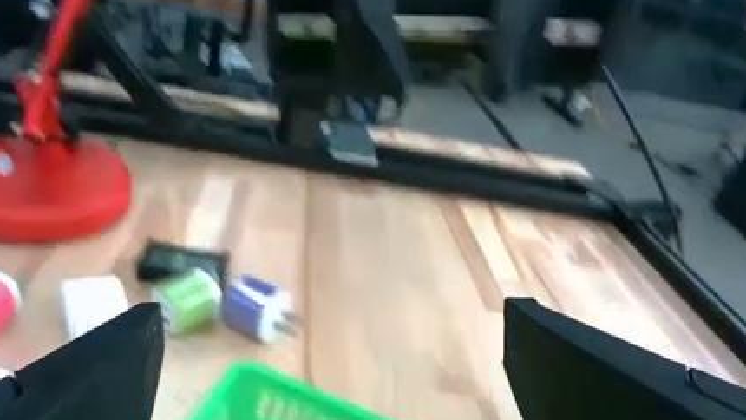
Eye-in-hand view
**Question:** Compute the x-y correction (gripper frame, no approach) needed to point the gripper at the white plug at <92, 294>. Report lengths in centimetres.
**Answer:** left: 13.1, then down: 9.8

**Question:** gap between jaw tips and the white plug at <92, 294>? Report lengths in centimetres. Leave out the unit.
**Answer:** 26.6

